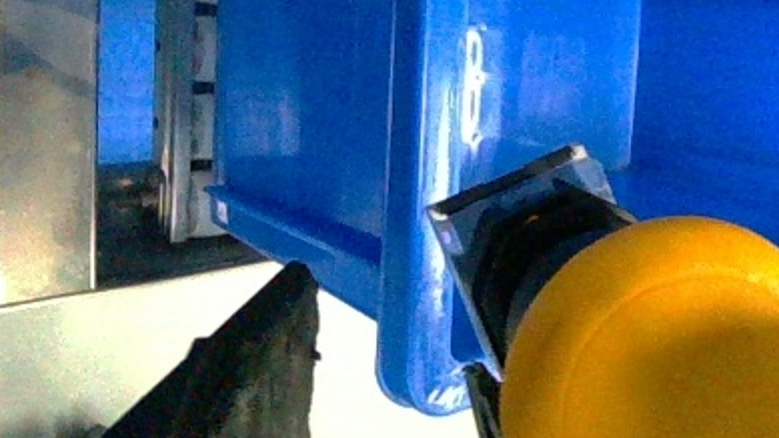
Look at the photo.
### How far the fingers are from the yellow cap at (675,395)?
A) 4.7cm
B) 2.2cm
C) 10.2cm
B

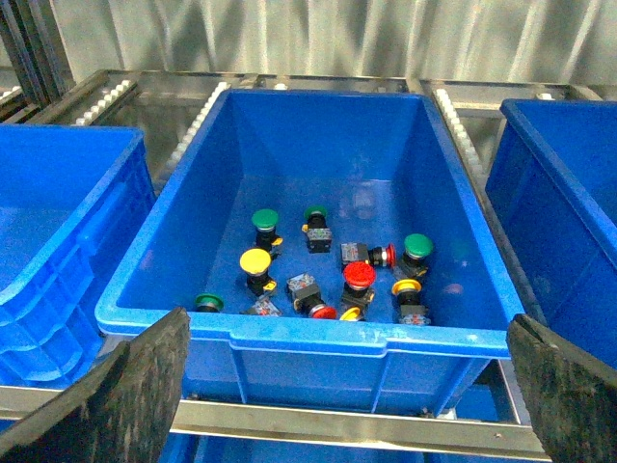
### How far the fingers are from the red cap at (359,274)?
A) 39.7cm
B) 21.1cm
A

